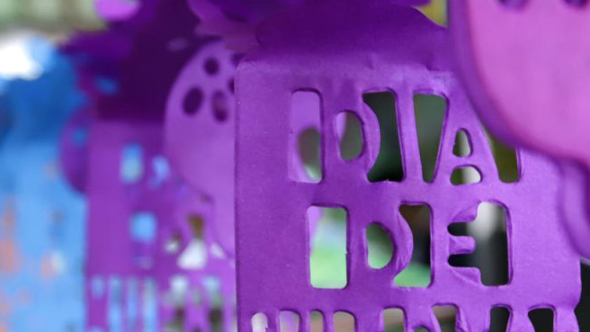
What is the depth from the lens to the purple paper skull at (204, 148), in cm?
74.3
